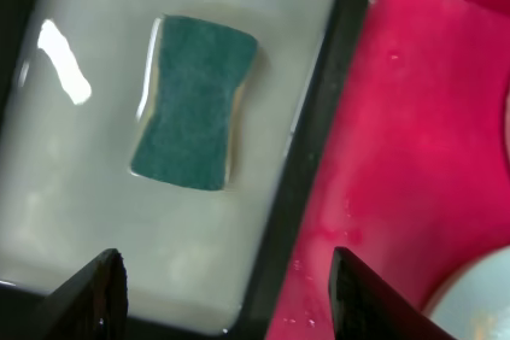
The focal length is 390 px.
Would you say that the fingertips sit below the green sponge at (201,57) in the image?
yes
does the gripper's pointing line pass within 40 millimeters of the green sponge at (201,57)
yes
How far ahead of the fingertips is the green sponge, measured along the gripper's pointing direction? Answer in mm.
136
